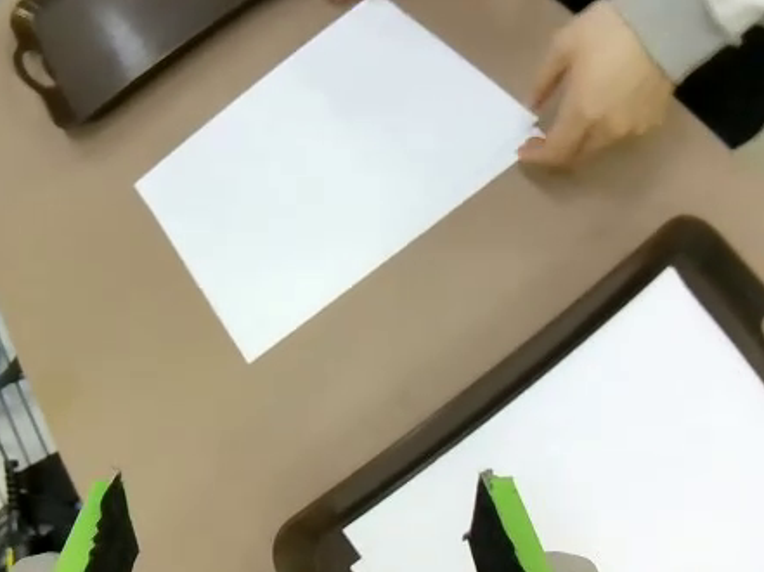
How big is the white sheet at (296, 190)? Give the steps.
Actual size ~ 29.9 cm
Endpoints: (190, 272), (465, 61)
Size in pixels = sqrt((465 - 190)**2 + (272 - 61)**2) = 347 px
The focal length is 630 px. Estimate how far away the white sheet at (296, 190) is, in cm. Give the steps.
Distance from the camera = focal length * actual size / size in pixels = 630 * 29.9 / 347 = 54.3 cm
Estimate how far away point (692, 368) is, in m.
0.374
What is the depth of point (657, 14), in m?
0.335
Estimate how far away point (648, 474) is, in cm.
36.4
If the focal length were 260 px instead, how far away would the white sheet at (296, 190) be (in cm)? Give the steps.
Distance from the camera = focal length * actual size / size in pixels = 260 * 29.9 / 347 = 22.4 cm
